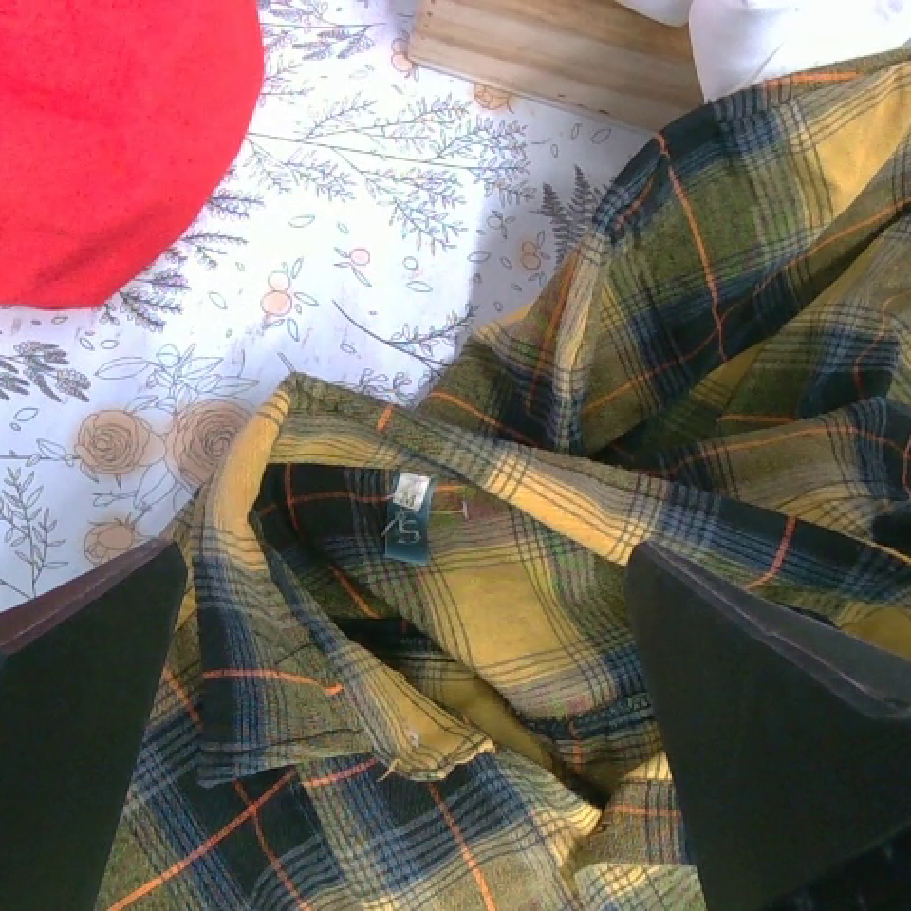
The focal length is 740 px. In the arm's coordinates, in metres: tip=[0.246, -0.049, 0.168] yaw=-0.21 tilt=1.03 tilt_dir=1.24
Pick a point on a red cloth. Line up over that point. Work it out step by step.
Red cloth: at (12, 150)
Spot straight below the gripper: (351, 563)
Error right in the image ≈ -0.123 m
Error up in the image ≈ 0.149 m
Image right, in the arm's axes = (cos(yaw), sin(yaw)) = (cos(-0.21), sin(-0.21)) = (0.978, -0.208)
Image up, in the arm's axes = (-sin(yaw), cos(yaw)) = (0.208, 0.978)
Move = error right * image right + error up * image up = -0.123 * (0.978, -0.208) + 0.149 * (0.208, 0.978) = (-0.089, 0.171) m
New position = tip + move = (0.246, -0.049) + (-0.089, 0.171) = (0.157, 0.122) m
Distance to move = sqrt((-0.089)^2 + 0.171^2) = 0.193 m
Already lined up (within 0.02 m)? 0.193 >= 0.02, so no
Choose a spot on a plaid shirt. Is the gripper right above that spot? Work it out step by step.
Plaid shirt: at (771, 355)
Spot straight below the gripper: (351, 563)
Error right in the image ≈ 0.178 m
Error up in the image ≈ 0.086 m
Image right, in the arm's axes = (cos(yaw), sin(yaw)) = (cos(-0.21), sin(-0.21)) = (0.978, -0.208)
Image up, in the arm's axes = (-sin(yaw), cos(yaw)) = (0.208, 0.978)
Move = error right * image right + error up * image up = 0.178 * (0.978, -0.208) + 0.086 * (0.208, 0.978) = (0.192, 0.047) m
New position = tip + move = (0.246, -0.049) + (0.192, 0.047) = (0.438, -0.002) m
Distance to move = sqrt(0.192^2 + 0.047^2) = 0.198 m
Lined up (within 0.02 m)? 0.198 >= 0.02, so no
